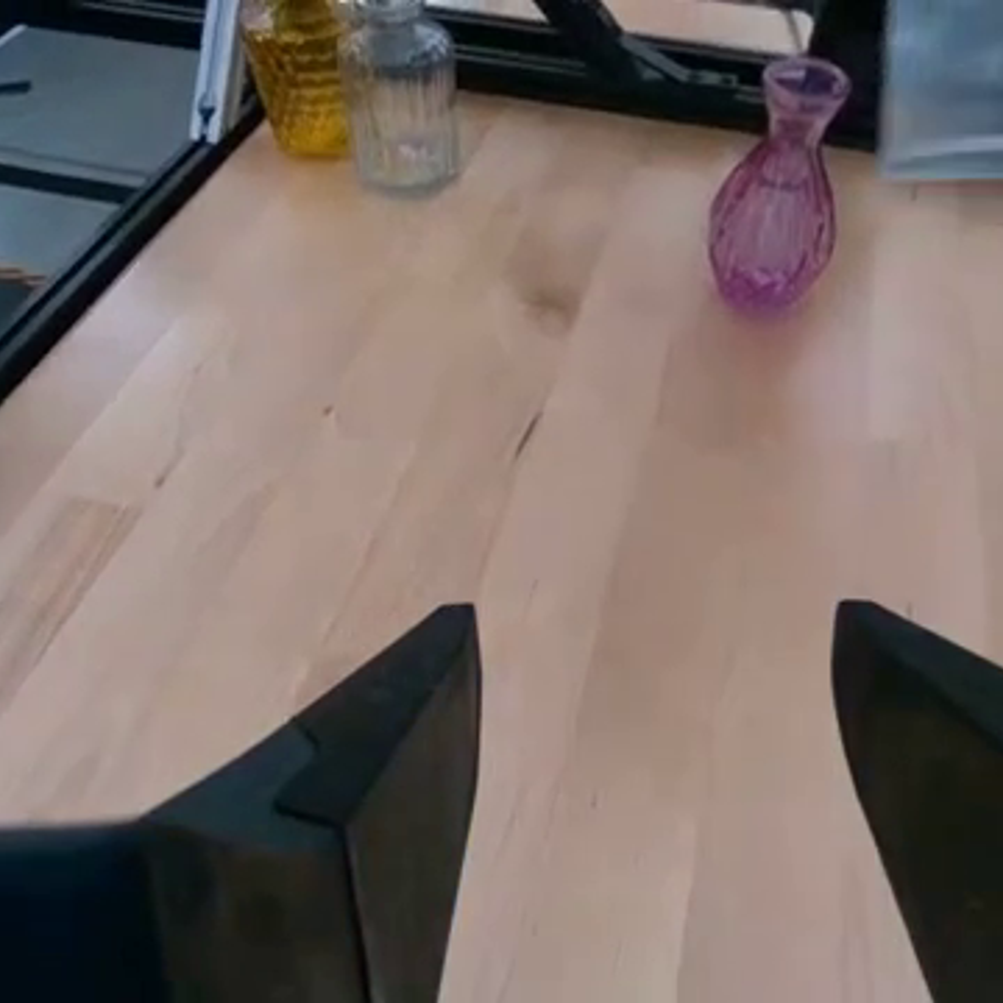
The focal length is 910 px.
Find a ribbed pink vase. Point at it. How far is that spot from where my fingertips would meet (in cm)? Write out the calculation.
Where the fingertips would meet: pixel (648, 658), depth ≈ 10.9 cm
Ribbed pink vase: pixel (770, 238), depth ≈ 42.7 cm
Forward = object depth − fingertip depth = 42.7 − 10.9 = 31.8 cm
Right of the fingertips ≈ 8.8 cm
Down from the fingertips ≈ -14.3 cm
Distance = √(forward² + right² + down²) = √(31.8² + 8.8² + (-14.3)²) = 36.0 cm
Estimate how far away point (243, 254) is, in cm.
47.2
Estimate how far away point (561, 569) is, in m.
0.349
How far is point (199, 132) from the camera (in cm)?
53.9
